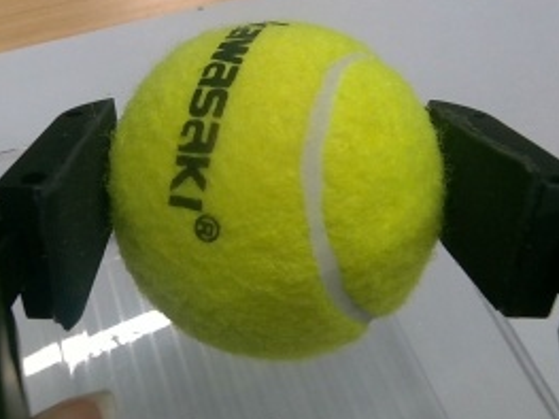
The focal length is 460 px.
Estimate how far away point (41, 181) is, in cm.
7.8
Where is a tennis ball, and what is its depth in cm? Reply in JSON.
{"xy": [275, 179], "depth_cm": 7.6}
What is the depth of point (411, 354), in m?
0.215
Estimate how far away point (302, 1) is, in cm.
32.3
